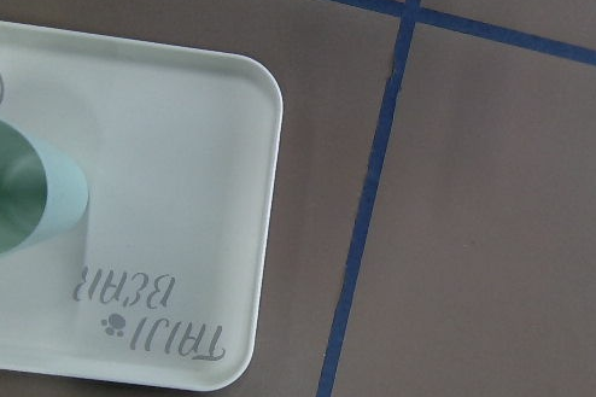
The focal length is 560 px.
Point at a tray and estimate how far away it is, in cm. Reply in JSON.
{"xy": [141, 296], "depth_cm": 37.6}
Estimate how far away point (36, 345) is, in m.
0.373
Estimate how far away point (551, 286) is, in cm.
39.3
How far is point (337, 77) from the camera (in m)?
0.374
